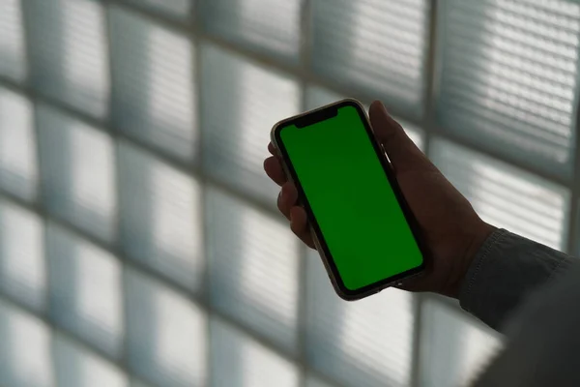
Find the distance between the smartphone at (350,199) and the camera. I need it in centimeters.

About 111.8 cm from the camera.

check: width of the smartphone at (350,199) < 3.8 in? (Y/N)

Y

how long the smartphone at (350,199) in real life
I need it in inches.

Roughly 5.7 in at its longest.

